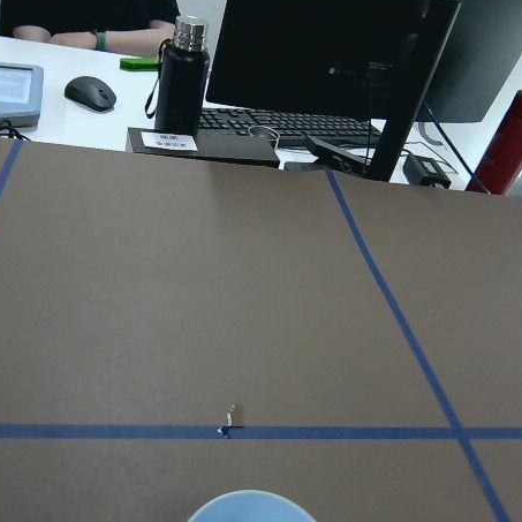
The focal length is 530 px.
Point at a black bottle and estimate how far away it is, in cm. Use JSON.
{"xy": [184, 63], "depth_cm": 76.5}
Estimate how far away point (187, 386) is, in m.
0.394
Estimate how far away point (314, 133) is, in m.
1.026
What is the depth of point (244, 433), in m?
0.371
